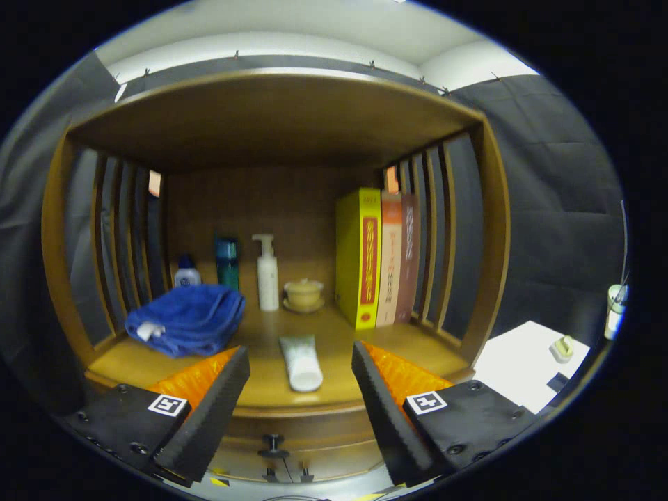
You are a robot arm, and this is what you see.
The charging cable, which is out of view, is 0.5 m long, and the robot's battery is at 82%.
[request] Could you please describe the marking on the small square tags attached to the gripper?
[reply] A black-and-white blocky pattern
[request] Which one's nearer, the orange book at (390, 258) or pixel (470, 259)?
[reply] The orange book at (390, 258).
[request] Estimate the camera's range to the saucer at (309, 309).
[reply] ~48.9 centimeters.
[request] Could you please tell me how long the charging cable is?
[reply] The charging cable is 0.5 m long.
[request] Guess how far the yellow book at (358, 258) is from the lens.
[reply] ~40.3 centimeters.
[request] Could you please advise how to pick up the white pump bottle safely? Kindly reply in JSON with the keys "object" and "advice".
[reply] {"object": "white pump bottle", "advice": "Grip it gently around the body, keep it upright and avoid pressing the pump."}
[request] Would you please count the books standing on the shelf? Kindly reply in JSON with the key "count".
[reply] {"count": 3}
